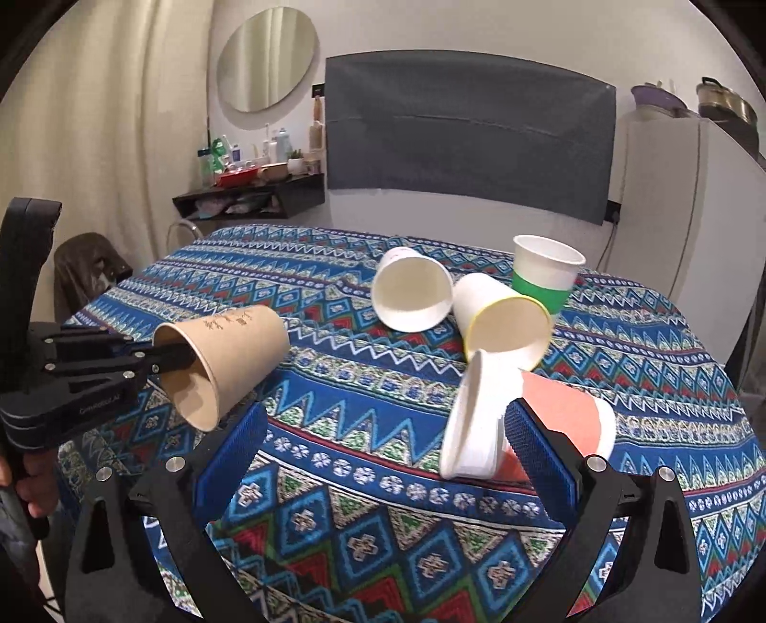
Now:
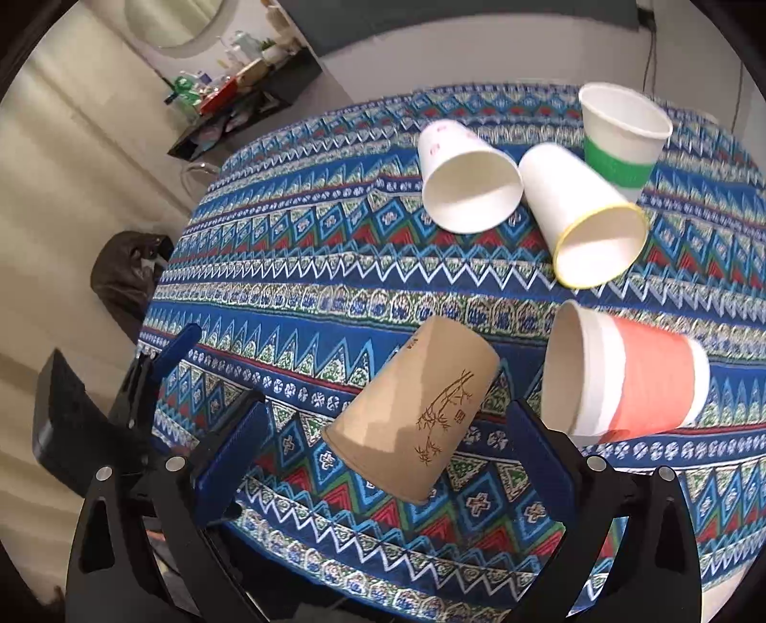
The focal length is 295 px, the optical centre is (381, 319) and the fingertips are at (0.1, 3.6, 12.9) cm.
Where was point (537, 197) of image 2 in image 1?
[462, 304]
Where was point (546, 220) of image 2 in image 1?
[465, 321]
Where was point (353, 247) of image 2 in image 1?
[300, 316]
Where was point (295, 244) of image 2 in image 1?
[251, 302]
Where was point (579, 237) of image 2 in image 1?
[489, 332]
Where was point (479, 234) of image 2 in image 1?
[408, 334]
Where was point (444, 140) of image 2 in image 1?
[401, 253]
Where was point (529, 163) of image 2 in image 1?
[462, 282]
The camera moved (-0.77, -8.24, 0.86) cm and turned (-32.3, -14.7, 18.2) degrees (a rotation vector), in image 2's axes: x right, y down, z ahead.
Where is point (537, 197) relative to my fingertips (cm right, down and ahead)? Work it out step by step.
In image 1: (462, 304)
Lens distortion: too large to triangulate
Estimated depth ≈ 16.1 cm
Right of the camera ≈ 10.2 cm
Down from the camera ≈ -7.9 cm
From the fingertips = (right, down, depth) − fingertips = (10.2, -7.9, 16.1) − (0.1, 3.6, 12.9) = (10.1, -11.5, 3.2) cm
Is that point where the fingertips would close? no
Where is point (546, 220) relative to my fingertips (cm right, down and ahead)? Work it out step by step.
In image 1: (465, 321)
Lens distortion: too large to triangulate
Estimated depth ≈ 15.3 cm
Right of the camera ≈ 10.1 cm
Down from the camera ≈ -6.0 cm
From the fingertips = (right, down, depth) − fingertips = (10.1, -6.0, 15.3) − (0.1, 3.6, 12.9) = (10.0, -9.6, 2.4) cm
Is that point where the fingertips would close? no
